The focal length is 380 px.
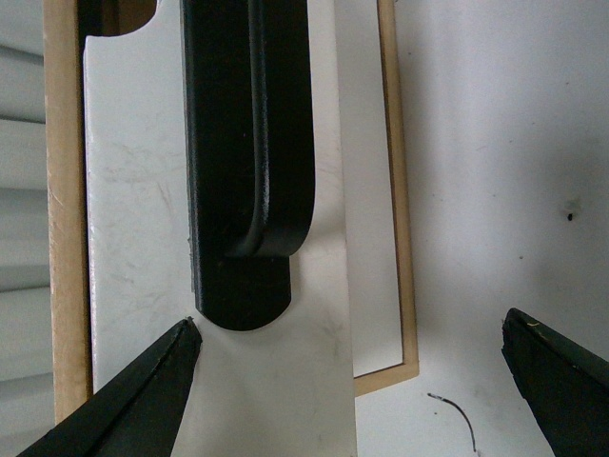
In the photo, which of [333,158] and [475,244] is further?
[475,244]

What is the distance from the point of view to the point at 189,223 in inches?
3.70

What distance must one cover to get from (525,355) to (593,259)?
10.9cm

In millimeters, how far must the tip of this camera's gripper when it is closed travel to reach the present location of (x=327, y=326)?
11

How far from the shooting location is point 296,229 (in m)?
0.080

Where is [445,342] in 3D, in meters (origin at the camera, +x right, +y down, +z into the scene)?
(0.090, 0.069, 0.240)

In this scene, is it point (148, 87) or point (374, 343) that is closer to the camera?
point (148, 87)

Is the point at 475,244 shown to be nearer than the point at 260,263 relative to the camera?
No

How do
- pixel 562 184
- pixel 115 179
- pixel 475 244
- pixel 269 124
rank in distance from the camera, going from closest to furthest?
1. pixel 269 124
2. pixel 115 179
3. pixel 562 184
4. pixel 475 244

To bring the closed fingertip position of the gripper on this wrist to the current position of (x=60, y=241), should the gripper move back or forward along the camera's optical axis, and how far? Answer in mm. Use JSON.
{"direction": "forward", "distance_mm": 42}

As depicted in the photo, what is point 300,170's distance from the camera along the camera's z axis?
7.7cm

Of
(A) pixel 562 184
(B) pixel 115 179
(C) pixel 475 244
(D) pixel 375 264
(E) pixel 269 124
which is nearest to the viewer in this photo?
(E) pixel 269 124

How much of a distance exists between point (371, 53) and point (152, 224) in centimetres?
21.4

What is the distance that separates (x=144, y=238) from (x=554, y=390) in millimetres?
103

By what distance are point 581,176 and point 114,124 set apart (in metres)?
0.191

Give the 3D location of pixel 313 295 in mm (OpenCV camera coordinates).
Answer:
(3, 18, 110)

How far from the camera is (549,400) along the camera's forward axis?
85mm

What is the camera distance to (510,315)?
0.326 feet

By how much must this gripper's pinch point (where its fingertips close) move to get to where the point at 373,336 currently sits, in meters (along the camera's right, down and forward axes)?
(0.035, 0.044, 0.139)

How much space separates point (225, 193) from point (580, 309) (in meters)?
0.174

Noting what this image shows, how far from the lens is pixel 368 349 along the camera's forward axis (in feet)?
0.781

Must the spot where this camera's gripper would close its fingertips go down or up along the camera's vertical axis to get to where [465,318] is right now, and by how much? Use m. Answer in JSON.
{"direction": "down", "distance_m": 0.029}

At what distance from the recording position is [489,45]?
0.209m

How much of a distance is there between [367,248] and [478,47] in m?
0.133

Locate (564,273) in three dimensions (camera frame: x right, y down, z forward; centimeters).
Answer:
(12.4, 1.9, 17.9)

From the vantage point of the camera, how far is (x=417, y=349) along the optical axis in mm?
258

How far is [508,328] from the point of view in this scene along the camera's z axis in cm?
10.0
